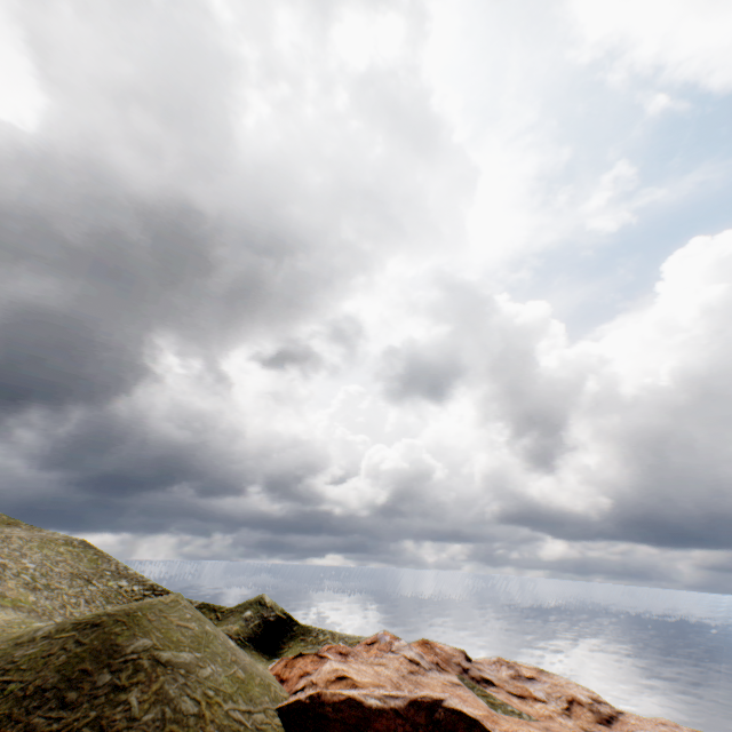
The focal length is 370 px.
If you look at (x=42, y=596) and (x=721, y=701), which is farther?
(x=721, y=701)

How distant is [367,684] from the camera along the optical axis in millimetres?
23453

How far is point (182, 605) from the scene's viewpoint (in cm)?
2372

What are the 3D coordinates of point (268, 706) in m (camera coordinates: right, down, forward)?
(-5.49, 19.10, 20.55)

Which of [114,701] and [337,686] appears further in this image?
[337,686]

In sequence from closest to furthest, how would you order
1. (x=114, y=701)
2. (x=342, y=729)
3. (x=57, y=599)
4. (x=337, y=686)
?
1. (x=114, y=701)
2. (x=342, y=729)
3. (x=337, y=686)
4. (x=57, y=599)

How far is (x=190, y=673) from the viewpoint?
1897 cm

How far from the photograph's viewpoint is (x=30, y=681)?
55.6 feet

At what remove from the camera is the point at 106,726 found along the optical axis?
15.4 metres

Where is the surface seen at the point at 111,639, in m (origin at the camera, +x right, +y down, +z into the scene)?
(-13.33, 14.35, 19.17)

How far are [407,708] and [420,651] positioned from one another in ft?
46.3

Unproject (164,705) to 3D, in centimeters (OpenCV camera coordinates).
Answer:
(-930, 1562, 1686)

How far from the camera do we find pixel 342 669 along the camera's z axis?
24469 millimetres

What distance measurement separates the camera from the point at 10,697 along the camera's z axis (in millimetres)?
16219

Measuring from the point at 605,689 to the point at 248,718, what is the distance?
90.7 m

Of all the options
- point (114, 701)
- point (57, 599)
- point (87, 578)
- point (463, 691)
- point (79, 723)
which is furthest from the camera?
point (87, 578)

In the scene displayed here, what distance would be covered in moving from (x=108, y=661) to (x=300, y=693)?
35.9ft

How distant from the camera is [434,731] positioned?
20.1 metres

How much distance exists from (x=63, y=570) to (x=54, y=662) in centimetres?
3224

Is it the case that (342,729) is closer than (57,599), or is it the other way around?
(342,729)

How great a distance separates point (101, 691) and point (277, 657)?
2284cm

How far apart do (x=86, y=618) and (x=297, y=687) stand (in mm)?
13384

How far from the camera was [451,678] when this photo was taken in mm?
31266
